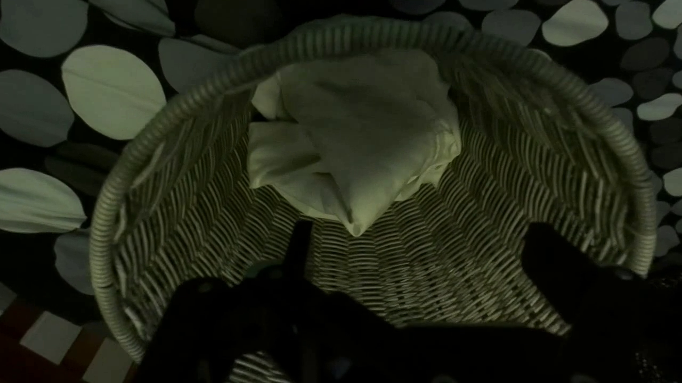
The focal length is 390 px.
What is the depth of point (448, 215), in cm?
36.9
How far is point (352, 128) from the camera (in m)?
0.322
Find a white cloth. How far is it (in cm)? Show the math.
Pixel: (368, 122)
Edges: (247, 162), (459, 129)
Span in pixels = √((459 - 247)² + (162 - 129)²) = 215 px
Actual span ≈ 19.0 cm
Distance = focal length · actual span / span in pixels = 390 · 19.0 / 215 = 34.5 cm
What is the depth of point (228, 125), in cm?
30.5
